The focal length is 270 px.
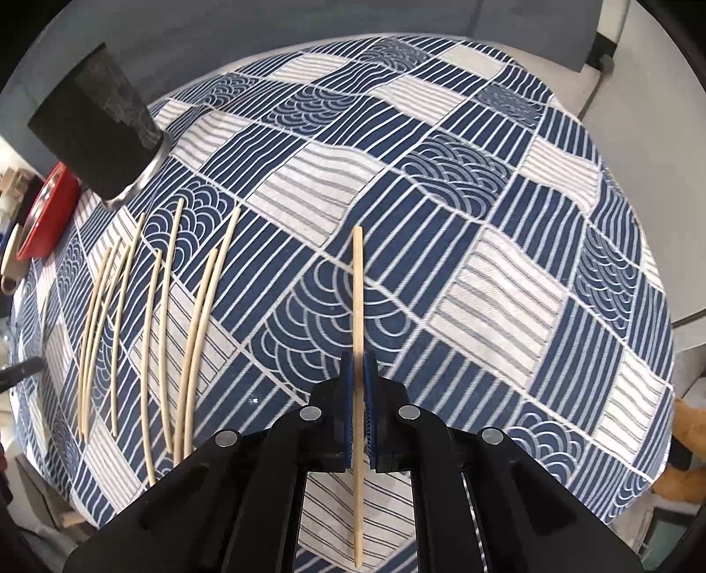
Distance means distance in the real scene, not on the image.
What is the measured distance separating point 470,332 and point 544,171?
157 millimetres

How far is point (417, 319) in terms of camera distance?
0.460 ft

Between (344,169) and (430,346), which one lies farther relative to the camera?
(344,169)

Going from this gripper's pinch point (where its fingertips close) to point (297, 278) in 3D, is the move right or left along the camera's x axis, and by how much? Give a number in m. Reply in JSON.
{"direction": "left", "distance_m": 0.033}

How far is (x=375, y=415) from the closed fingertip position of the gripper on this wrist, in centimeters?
5.0

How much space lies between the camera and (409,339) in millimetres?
138

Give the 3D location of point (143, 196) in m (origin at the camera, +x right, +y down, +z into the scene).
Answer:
(-0.205, -0.095, 0.196)

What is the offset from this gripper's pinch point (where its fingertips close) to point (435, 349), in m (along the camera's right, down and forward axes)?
(0.042, -0.007, 0.005)

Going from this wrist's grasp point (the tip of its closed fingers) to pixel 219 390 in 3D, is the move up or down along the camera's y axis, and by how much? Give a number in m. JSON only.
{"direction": "down", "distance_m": 0.020}

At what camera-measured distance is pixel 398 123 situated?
187mm

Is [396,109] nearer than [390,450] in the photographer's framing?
No

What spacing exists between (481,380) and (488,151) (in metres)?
0.17

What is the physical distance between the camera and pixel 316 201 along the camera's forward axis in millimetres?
168

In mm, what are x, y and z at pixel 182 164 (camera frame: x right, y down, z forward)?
(-162, -123, 200)

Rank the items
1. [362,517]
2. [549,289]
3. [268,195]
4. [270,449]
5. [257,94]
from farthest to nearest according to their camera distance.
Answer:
[257,94]
[268,195]
[549,289]
[362,517]
[270,449]

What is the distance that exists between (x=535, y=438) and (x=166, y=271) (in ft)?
0.86

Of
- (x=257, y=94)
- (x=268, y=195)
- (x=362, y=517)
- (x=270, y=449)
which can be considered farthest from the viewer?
(x=257, y=94)

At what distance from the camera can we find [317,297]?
0.488ft

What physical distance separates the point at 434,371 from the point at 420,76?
0.28m

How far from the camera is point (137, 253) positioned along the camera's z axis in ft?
0.57

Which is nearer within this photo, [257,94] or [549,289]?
[549,289]

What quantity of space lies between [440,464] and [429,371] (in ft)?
0.25

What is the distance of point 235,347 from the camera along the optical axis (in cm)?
14.4

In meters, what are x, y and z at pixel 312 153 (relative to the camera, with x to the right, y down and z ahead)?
(-0.030, -0.105, 0.183)

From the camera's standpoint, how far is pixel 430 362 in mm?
133

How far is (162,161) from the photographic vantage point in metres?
0.21

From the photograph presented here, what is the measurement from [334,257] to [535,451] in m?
0.17
